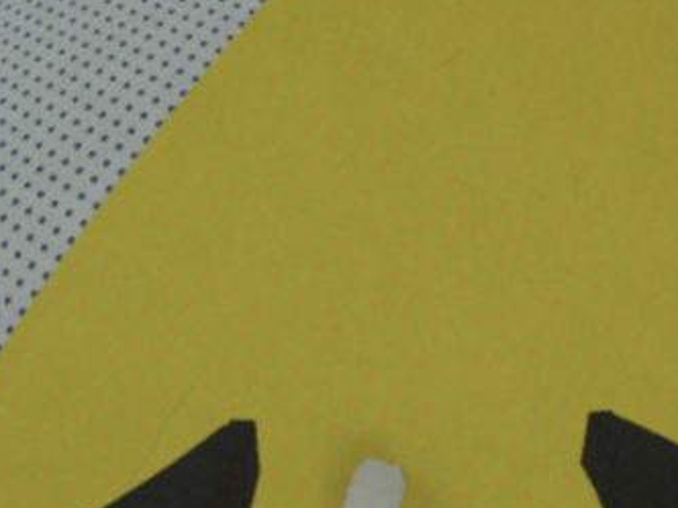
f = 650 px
pixel 468,258 depth (from camera) ... 0.242 meters
depth to pixel 409,254 ... 0.242 meters
pixel 609,125 depth value ... 0.262 meters
pixel 564,58 depth from viewpoint ... 0.274 meters
farther from viewpoint pixel 225,276 vs pixel 74,13 ... Pixel 74,13
camera-to-pixel 250,135 distance ... 0.260 meters
pixel 564,58 distance from pixel 609,125 ... 0.039 meters
d(pixel 409,254, pixel 468,258) ... 0.023 meters
